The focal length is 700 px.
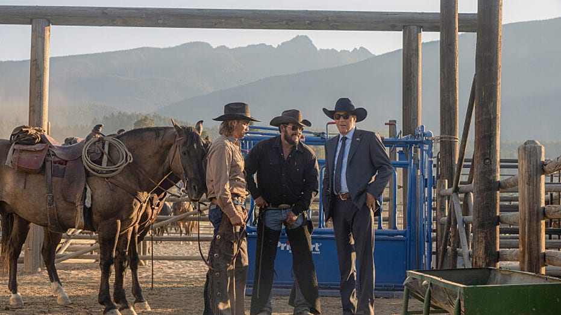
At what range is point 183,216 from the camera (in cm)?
1020

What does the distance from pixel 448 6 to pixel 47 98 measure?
559cm

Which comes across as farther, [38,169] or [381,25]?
[381,25]

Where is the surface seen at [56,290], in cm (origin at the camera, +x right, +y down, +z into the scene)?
(-249, 147, 777)

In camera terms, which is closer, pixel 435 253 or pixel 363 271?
pixel 363 271

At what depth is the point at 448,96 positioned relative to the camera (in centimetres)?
866

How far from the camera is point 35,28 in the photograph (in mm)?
9828

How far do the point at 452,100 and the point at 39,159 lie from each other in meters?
4.87

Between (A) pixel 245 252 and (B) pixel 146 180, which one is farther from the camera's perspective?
(B) pixel 146 180

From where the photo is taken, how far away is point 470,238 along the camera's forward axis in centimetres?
824

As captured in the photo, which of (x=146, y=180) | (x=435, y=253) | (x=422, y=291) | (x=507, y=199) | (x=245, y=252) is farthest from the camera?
(x=507, y=199)

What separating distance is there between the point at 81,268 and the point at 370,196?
7077mm

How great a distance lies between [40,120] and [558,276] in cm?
701

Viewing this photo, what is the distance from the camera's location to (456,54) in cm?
868

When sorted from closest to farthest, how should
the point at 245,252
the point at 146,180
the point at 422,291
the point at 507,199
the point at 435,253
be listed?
the point at 422,291, the point at 245,252, the point at 146,180, the point at 435,253, the point at 507,199

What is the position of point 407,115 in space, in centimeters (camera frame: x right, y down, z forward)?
(171, -56, 945)

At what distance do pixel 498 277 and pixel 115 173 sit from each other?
12.9 feet

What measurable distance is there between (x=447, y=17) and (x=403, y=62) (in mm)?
1094

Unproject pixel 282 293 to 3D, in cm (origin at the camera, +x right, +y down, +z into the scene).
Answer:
(3, 163, 841)

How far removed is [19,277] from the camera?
385 inches

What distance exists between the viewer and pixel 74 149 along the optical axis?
7.30m

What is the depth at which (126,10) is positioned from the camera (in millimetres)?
9586

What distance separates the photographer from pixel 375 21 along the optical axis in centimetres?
961
